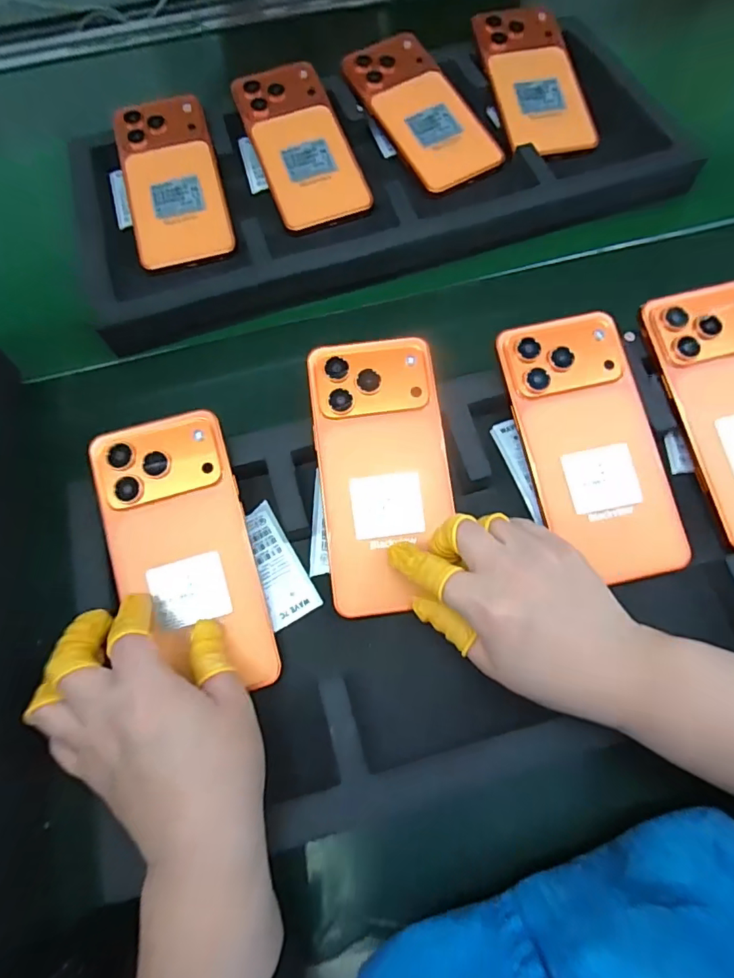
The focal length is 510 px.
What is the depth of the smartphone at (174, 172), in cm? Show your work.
Edges: (158, 100), (192, 264)
Physical size across the view ≈ 13.8 cm
Size in the image = √((192 - 158)² + (264 - 100)²) = 167 px
Distance = focal length × physical size / size in the image = 510 × 13.8 / 167 = 42.1 cm
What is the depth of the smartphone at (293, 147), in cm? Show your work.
Edges: (270, 69), (332, 222)
Physical size across the view ≈ 13.9 cm
Size in the image = √((332 - 270)² + (222 - 69)²) = 165 px
Distance = focal length × physical size / size in the image = 510 × 13.9 / 165 = 43.0 cm
